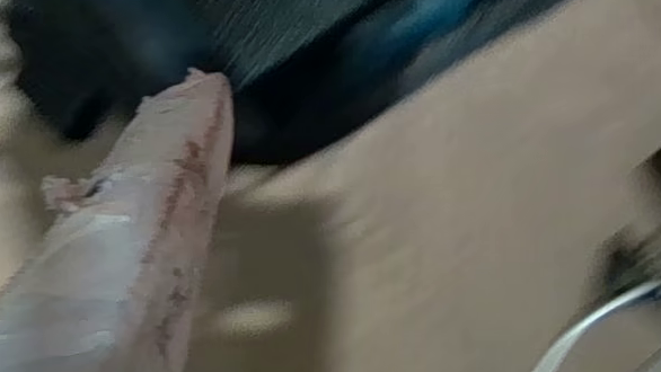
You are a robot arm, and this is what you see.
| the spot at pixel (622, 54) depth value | 51 centimetres |
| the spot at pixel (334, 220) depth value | 49 centimetres |
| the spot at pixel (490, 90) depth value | 48 centimetres |
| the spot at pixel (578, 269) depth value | 59 centimetres |
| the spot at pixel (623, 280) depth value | 60 centimetres |
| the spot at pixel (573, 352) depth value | 63 centimetres |
